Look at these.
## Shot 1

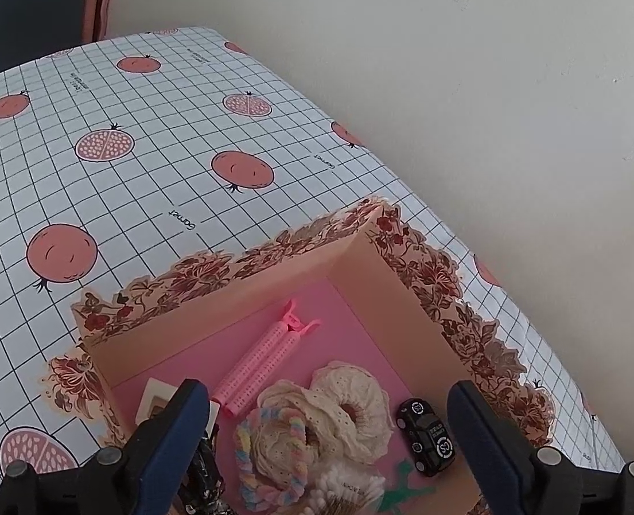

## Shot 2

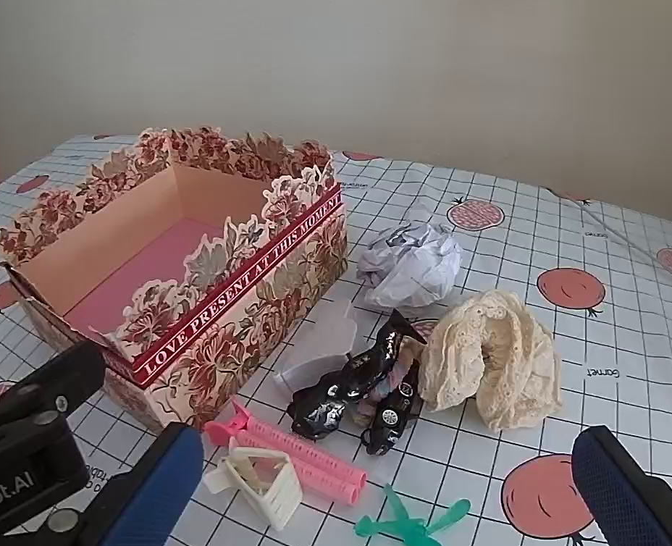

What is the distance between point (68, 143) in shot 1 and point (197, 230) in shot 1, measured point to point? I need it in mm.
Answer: 202
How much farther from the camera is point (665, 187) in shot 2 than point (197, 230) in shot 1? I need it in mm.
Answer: 181
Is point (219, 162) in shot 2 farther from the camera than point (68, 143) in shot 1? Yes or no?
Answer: Yes
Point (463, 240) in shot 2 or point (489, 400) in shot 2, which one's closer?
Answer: point (489, 400) in shot 2
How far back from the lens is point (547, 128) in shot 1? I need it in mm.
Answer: 377
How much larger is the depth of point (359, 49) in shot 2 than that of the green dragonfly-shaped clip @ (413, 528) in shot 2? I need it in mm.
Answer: 371
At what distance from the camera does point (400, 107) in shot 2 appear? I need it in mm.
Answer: 620
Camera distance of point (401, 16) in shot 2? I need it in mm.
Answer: 538
